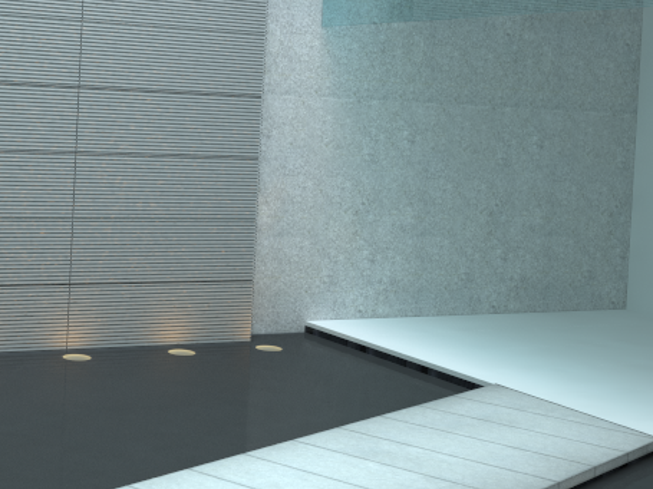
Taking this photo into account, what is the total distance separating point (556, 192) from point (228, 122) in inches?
92.3

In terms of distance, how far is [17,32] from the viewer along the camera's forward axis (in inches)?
222

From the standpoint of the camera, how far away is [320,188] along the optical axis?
684cm

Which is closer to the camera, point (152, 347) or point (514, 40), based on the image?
point (152, 347)

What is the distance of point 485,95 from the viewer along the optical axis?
7.36 metres

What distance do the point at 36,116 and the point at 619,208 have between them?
3858 millimetres

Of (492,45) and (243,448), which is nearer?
(243,448)

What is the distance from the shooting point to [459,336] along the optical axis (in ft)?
22.1

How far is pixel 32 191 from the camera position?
5772 mm

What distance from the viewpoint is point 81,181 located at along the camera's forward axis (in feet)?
19.3

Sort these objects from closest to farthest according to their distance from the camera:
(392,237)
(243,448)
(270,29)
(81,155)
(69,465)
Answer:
(69,465)
(243,448)
(81,155)
(270,29)
(392,237)

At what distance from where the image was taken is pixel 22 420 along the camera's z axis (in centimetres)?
463

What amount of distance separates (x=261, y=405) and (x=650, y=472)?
1.47 m

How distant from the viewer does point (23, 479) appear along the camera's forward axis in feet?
12.9

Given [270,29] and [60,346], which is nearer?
[60,346]

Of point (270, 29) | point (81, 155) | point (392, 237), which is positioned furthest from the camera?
point (392, 237)

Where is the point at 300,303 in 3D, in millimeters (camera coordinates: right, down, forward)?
(-142, 311, 6859)

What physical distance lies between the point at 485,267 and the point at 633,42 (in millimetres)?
1713

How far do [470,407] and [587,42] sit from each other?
3350 mm

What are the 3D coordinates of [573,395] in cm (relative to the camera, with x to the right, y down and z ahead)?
(101, 62, 550)

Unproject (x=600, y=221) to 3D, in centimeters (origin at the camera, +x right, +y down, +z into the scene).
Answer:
(164, -15, 793)

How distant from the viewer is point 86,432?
179 inches

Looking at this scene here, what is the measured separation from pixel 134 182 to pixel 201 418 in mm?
1577
